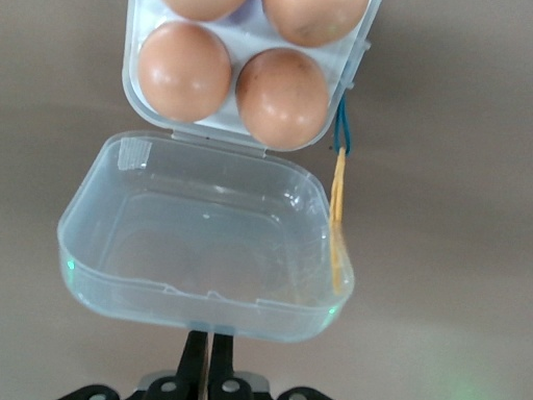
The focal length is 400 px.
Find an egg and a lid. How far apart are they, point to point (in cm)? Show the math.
Egg: pixel (282, 98), depth ≈ 17.5 cm
Lid: pixel (208, 242), depth ≈ 20.5 cm
Difference across the image ≈ 7.4 cm
Depth difference = 20.5 − 17.5 = 3.0 cm
Straight-line distance = √(difference across the image² + depth difference²) = √(7.4² + 3.0²) = 8.0 cm
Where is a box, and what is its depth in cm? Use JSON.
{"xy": [254, 43], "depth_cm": 17.8}
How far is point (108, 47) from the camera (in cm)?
20.9
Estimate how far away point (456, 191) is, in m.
0.26
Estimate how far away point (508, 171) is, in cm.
25.6
